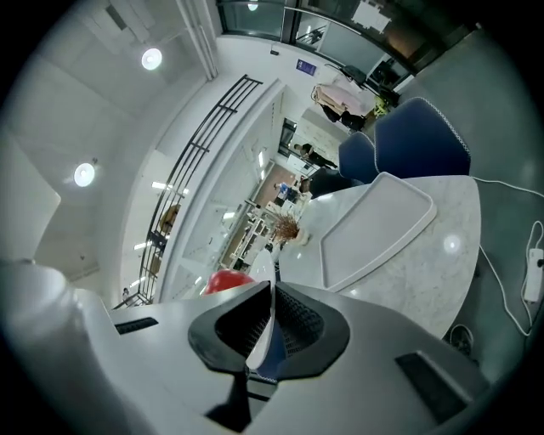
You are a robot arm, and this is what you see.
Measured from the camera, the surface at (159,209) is 2.83 m away.
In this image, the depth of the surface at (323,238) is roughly 0.55 m.
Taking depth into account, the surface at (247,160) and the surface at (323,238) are 4.32 m apart.
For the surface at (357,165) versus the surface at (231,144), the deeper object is the surface at (231,144).
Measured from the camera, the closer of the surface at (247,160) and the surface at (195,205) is the surface at (195,205).
